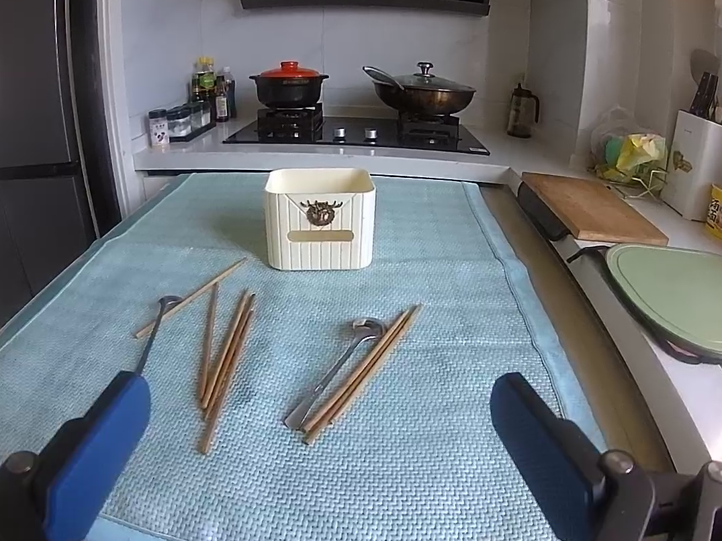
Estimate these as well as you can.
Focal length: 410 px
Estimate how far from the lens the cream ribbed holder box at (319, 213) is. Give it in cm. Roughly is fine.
60cm
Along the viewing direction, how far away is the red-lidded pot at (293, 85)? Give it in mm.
1198mm
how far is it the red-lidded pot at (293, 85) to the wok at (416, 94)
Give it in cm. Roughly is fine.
38cm
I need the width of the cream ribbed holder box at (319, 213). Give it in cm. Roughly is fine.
16cm
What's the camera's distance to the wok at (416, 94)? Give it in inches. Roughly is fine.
43in
